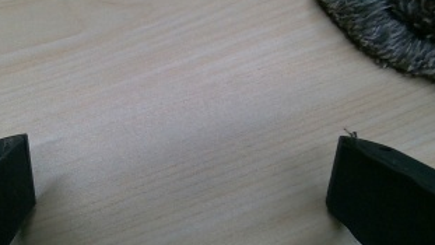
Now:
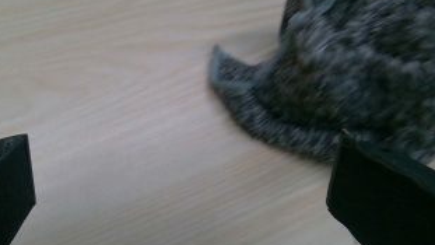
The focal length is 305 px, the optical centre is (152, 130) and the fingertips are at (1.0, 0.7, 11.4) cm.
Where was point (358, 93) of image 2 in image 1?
out of view
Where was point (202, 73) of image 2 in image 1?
out of view
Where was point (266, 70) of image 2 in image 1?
out of view
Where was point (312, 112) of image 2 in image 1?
out of view
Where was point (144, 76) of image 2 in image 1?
out of view
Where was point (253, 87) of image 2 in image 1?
out of view
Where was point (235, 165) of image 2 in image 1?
[361, 99]
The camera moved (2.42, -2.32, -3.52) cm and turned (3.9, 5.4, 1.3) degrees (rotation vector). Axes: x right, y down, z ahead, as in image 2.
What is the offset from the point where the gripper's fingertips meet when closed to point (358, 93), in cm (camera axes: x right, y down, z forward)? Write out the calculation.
In image 1: out of view, so can't triangulate
Estimated depth ≈ 14.6 cm
Right of the camera = (x − centre x) × depth ÷ focal length = (358 − 152) × 14.6 ÷ 305 = 9.9 cm
Down from the camera = (y − centre y) × depth ÷ focal length = (93 − 130) × 14.6 ÷ 305 = -1.8 cm
From the fingertips = (right, down, depth) − fingertips = (9.9, -1.8, 14.6) − (1.0, 0.7, 11.4) = (8.9, -2.5, 3.2) cm
Between the fingers? no
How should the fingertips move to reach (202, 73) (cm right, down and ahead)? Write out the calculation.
In image 1: out of view, so can't triangulate
Estimated depth ≈ 18.7 cm
Right of the camera = (x − centre x) × depth ÷ focal length = (202 − 152) × 18.7 ÷ 305 = 3.1 cm
Down from the camera = (y − centre y) × depth ÷ focal length = (73 − 130) × 18.7 ÷ 305 = -3.5 cm
From the fingertips = (right, down, depth) − fingertips = (3.1, -3.5, 18.7) − (1.0, 0.7, 11.4) = (2.1, -4.2, 7.3) cm
Between the fingers? no
